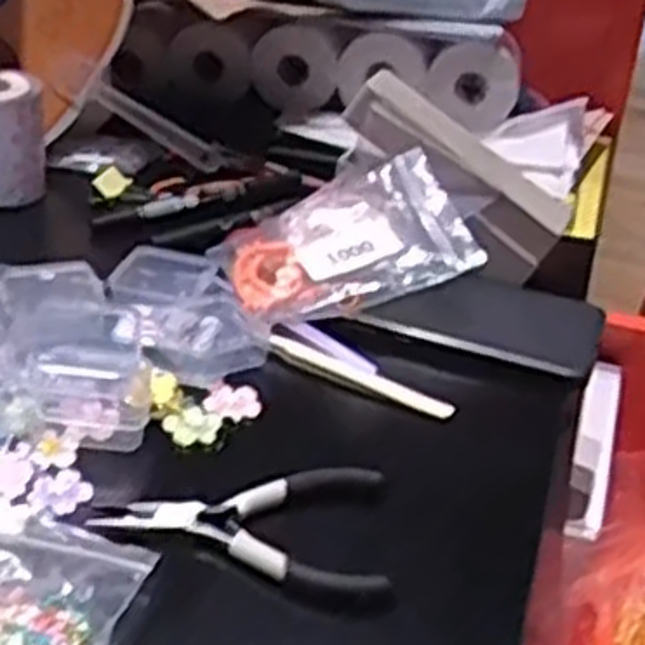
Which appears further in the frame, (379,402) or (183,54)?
(183,54)

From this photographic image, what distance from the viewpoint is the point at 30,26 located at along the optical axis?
666mm

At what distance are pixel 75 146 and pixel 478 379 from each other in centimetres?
30.7

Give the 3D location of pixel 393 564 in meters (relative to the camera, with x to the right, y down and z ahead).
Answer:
(0.027, 0.091, 0.431)

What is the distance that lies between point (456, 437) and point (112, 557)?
0.544 ft

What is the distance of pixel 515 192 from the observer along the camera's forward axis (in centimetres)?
59.7

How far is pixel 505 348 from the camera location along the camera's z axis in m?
0.55

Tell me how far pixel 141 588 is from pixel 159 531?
31 mm

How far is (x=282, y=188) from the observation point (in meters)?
0.69

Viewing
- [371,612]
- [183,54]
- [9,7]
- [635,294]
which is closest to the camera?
[371,612]

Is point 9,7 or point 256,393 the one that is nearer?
point 256,393

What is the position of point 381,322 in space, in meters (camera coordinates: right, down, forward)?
(0.028, 0.000, 0.563)

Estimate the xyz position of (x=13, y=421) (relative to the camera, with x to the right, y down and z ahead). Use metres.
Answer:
(-0.128, 0.041, 0.474)

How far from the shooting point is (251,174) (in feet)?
2.32

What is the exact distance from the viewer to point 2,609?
379mm

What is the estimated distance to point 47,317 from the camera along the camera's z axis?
50.5cm

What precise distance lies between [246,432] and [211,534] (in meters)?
0.07

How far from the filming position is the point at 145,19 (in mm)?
757

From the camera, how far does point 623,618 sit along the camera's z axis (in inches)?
24.01

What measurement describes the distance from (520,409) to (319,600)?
0.16m

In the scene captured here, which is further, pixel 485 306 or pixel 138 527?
pixel 485 306

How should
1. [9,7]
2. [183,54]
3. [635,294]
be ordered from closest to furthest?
[9,7]
[183,54]
[635,294]

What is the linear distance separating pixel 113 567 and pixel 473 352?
218mm
